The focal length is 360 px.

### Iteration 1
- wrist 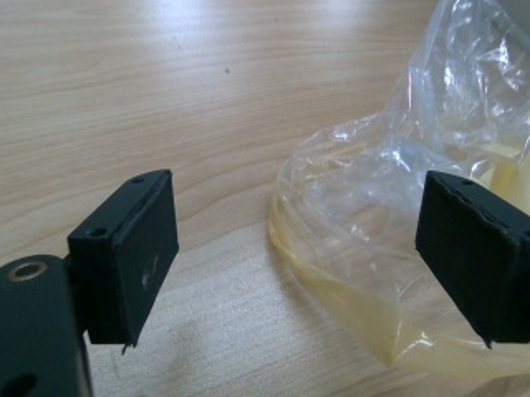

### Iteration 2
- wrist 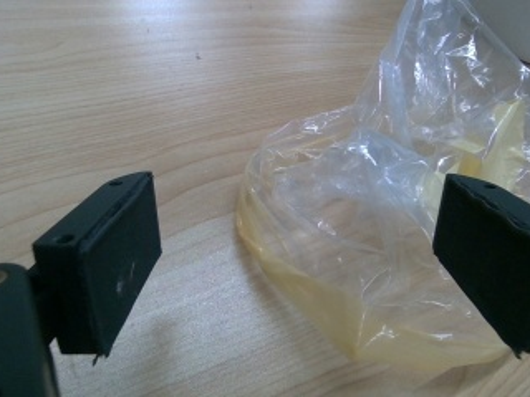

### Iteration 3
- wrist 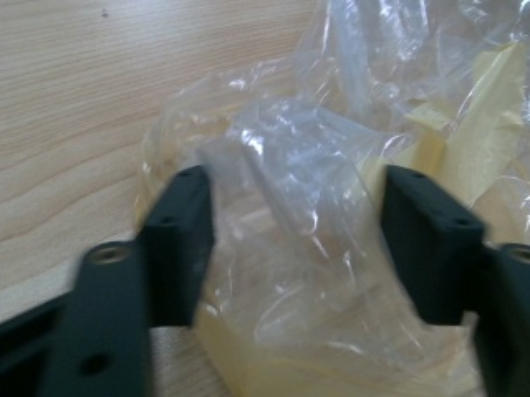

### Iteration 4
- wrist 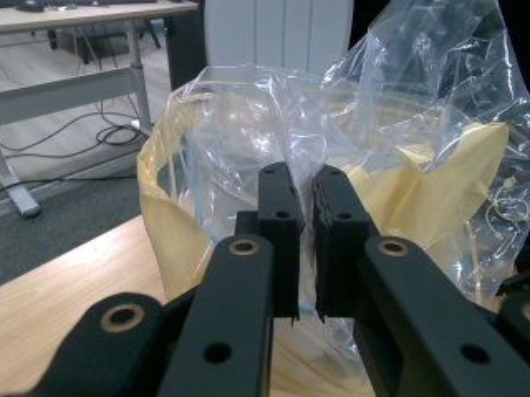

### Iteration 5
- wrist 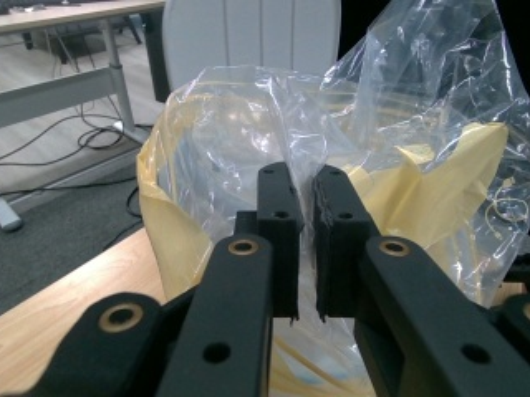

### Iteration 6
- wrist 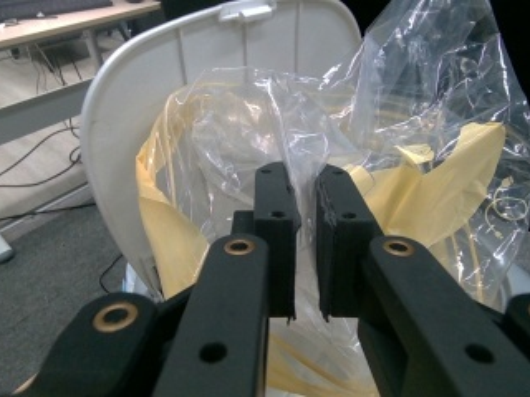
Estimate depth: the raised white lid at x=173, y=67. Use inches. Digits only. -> 5.8
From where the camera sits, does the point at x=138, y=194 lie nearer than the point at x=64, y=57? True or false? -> True
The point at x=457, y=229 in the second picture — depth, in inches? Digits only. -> 3.7
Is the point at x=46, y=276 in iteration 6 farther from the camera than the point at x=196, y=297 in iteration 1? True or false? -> True
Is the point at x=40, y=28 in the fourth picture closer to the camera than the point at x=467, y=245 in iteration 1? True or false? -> False
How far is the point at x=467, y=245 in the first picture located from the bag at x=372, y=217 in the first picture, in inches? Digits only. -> 3.4
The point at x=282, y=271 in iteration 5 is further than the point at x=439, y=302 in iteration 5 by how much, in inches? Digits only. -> 1.1
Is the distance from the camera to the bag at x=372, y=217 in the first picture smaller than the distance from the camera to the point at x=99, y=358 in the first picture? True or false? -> False
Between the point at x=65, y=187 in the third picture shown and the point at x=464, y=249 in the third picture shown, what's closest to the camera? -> point at x=464, y=249 in the third picture shown
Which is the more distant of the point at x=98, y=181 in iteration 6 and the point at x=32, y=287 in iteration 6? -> point at x=32, y=287 in iteration 6
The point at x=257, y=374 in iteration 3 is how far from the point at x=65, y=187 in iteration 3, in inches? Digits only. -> 3.7
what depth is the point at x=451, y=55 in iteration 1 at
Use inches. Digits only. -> 7.0
